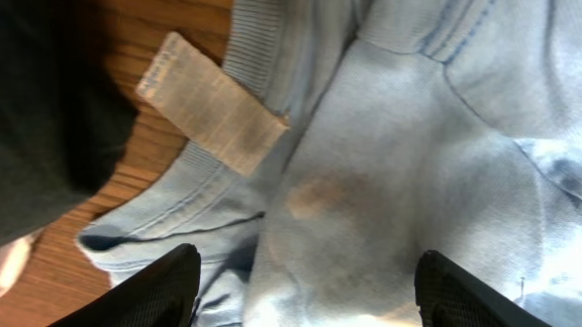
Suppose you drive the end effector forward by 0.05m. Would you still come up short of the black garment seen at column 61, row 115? no
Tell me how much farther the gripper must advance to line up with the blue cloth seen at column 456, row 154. The blue cloth seen at column 456, row 154: 0.021m.
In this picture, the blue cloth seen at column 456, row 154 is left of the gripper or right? Going by the photo, right.
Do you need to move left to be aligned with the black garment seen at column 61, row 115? yes
